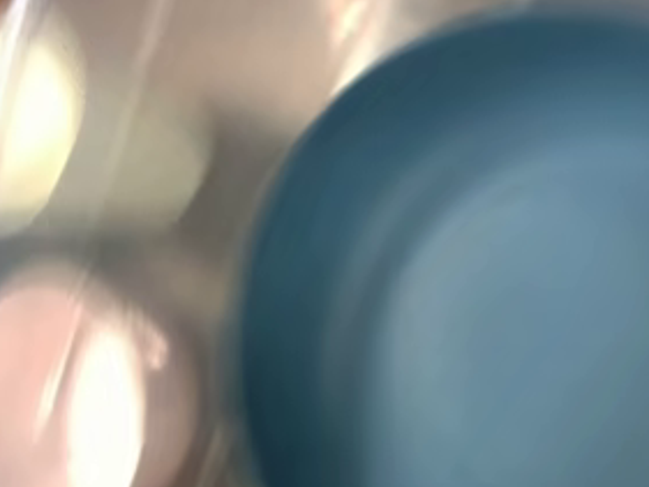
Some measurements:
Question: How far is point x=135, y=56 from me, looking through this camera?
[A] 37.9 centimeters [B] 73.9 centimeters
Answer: [A] 37.9 centimeters

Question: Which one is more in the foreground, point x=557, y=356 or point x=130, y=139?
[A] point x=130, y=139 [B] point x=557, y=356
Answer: [B] point x=557, y=356

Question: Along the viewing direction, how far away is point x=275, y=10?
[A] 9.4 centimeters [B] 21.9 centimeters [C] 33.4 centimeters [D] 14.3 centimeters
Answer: [C] 33.4 centimeters

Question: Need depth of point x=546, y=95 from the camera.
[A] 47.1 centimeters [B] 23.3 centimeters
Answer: [B] 23.3 centimeters

